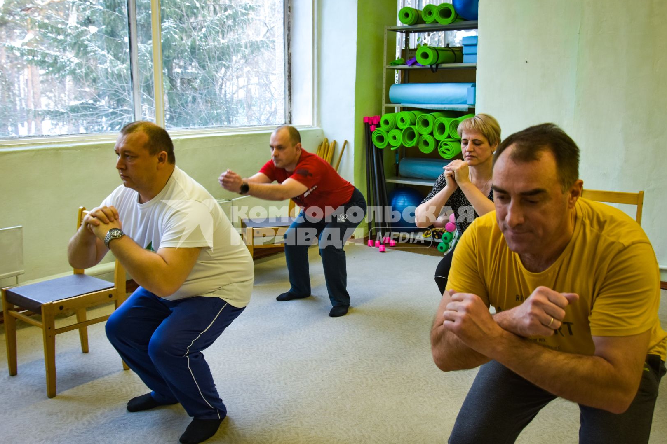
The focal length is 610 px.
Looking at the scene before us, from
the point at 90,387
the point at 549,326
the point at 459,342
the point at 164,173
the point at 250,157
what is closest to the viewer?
the point at 549,326

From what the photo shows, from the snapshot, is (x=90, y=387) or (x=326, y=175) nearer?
(x=90, y=387)

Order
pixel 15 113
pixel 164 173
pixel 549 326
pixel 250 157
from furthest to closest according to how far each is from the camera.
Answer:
pixel 250 157, pixel 15 113, pixel 164 173, pixel 549 326

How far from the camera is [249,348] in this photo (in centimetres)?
322

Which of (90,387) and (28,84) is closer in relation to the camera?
(90,387)

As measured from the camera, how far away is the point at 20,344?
323cm

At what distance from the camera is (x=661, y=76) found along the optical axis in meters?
4.22

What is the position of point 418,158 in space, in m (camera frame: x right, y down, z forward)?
(0.79, -0.59, 5.69)

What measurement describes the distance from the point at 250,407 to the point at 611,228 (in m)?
1.70

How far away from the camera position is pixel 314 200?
379 cm

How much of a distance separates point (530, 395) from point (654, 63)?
3460mm

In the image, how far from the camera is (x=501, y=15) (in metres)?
4.66

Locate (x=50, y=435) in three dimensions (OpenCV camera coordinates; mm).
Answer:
(-1109, 835, 2335)

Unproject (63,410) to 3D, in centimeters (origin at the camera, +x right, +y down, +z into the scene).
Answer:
(-114, 80, 253)

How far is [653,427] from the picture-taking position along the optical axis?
2.43 m

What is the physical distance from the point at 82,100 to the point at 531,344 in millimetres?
3464

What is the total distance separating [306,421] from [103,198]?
221 cm

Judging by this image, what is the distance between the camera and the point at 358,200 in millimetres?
3873

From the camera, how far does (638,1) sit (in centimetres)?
420

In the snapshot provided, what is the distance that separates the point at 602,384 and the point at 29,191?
324 centimetres

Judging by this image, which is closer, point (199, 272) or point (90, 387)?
point (199, 272)

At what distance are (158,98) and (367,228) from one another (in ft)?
7.91

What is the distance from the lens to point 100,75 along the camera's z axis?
13.2ft
